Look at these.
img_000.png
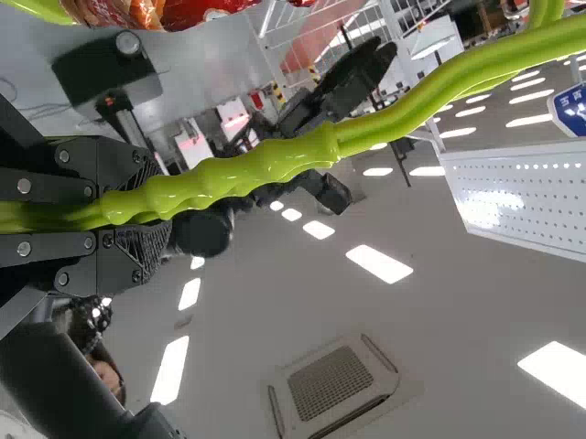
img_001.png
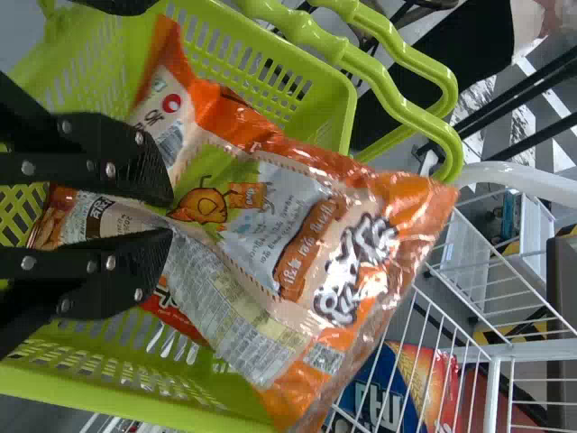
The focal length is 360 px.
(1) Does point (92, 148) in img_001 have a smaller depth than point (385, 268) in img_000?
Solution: yes
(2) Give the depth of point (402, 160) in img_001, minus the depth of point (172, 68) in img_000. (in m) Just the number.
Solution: -1.07
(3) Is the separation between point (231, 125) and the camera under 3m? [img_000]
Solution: no
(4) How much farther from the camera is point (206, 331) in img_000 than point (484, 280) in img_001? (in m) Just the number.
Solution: 1.68
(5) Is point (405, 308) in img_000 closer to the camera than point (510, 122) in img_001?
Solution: yes
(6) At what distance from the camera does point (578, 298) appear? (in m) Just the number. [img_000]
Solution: 2.13
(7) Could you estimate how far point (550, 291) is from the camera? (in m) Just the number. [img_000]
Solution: 2.27
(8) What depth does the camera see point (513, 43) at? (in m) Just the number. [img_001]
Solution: 1.20
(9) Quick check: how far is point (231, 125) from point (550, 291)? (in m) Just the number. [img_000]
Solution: 4.64
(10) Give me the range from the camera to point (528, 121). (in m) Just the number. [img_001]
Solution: 3.83
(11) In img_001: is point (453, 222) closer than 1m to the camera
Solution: no
